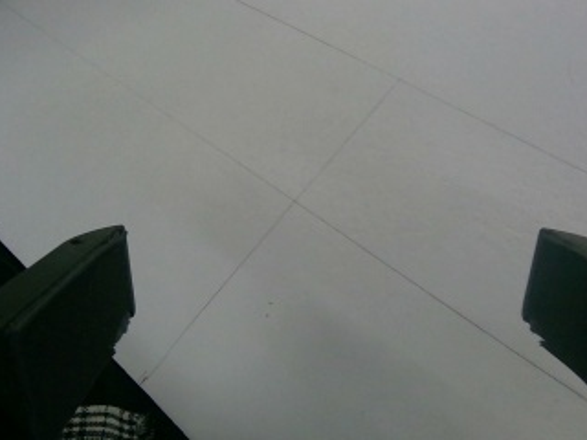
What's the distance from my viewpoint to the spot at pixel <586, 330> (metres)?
Approx. 0.075 m.
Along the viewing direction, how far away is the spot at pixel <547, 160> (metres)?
Approx. 0.194 m.
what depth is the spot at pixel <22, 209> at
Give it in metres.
Approx. 0.216 m.
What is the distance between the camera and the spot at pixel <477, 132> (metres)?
Approx. 0.204 m.
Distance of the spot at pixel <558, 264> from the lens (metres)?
Approx. 0.081 m.
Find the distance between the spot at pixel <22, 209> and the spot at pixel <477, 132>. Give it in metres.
Approx. 0.246 m.
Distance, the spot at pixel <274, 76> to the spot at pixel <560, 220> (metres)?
Approx. 0.165 m.
